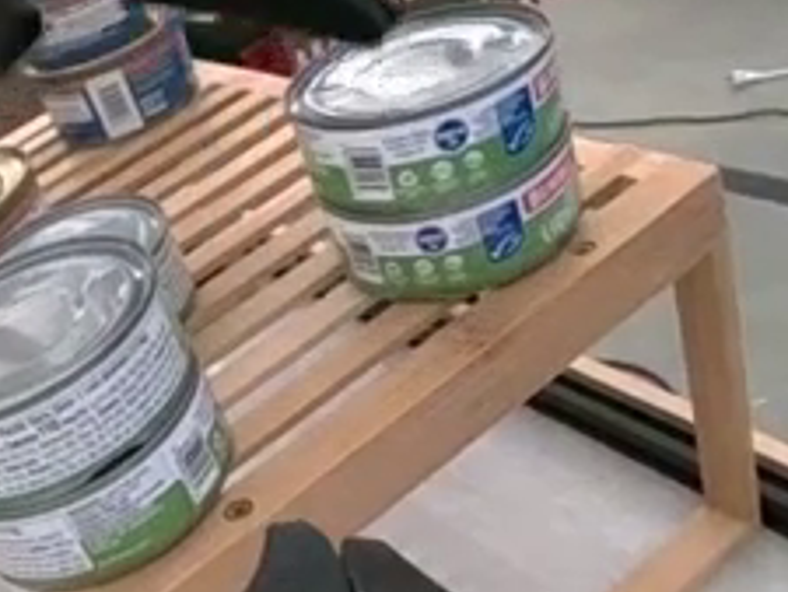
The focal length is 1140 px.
Can you tell me if the can at (429, 106) is narrow enough for a gripper that opens to 11 cm?
Yes.

in the photo, does the green-labelled tin at (443, 257) have to go down or up to get to the can at (429, 106)?
Up.

